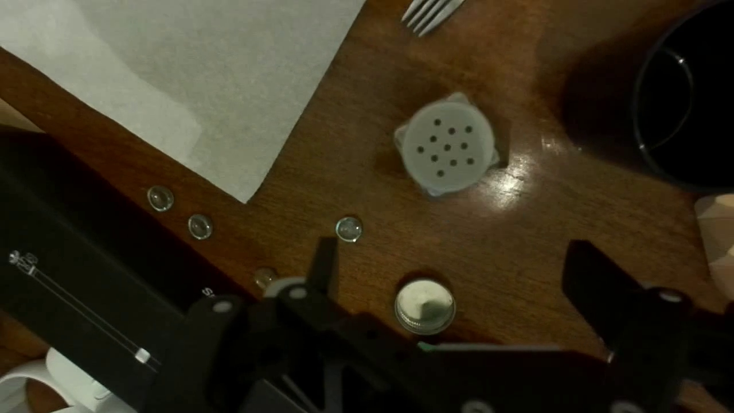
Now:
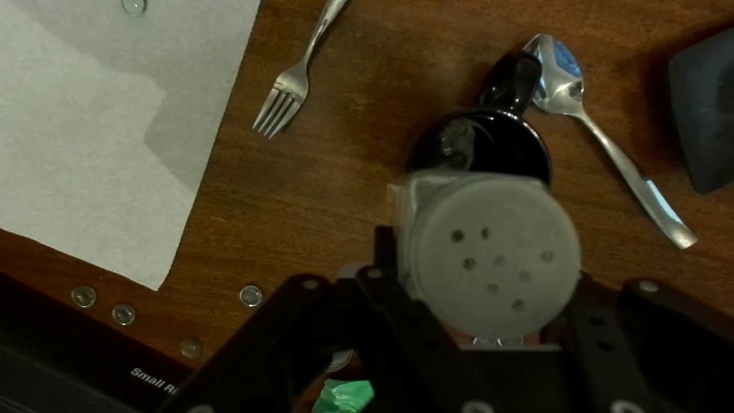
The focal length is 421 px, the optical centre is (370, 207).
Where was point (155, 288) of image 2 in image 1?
[242, 200]
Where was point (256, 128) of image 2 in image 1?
[405, 21]
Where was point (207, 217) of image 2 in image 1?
[318, 128]
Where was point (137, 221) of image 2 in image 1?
[236, 120]
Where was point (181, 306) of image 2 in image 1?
[265, 228]
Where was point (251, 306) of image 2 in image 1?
[347, 241]
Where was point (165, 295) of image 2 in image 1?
[249, 213]
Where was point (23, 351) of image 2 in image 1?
[92, 237]
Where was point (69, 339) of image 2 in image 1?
[140, 239]
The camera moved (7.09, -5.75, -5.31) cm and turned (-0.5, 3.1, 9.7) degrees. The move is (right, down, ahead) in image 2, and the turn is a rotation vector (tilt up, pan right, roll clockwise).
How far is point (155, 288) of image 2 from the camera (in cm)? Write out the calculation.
Match in image 1: (242, 200)
Lens distortion: small
Without the rotation = (242, 200) rotated by (0.5, -3.1, -9.7) degrees = (217, 220)
Shift in y = 220 − 288 = -68 px
Pixels from centre = 220 − 207 = 13 px
Depth = (focal length × move down − pixels from centre × move ahead) ÷ shift = (421 × (-5.75) − 13 × (-5.31)) ÷ (-68) = (-2420.75 − (-69.03)) ÷ (-68) = -2351.72 ÷ (-68) = 34.6 cm
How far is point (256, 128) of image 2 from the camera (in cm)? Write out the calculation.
Match in image 1: (405, 21)
Lens distortion: small
Without the rotation = (405, 21) rotated by (0.5, -3.1, -9.7) degrees = (350, 15)
Shift in y = 15 − 128 = -113 px
Pixels from centre = 15 − 207 = -192 px
Depth = (focal length × move down − pixels from centre × move ahead) ÷ shift = (421 × (-5.75) − (-192) × (-5.31)) ÷ (-113) = (-2420.75 − 1019.52) ÷ (-113) = -3440.27 ÷ (-113) = 30.4 cm
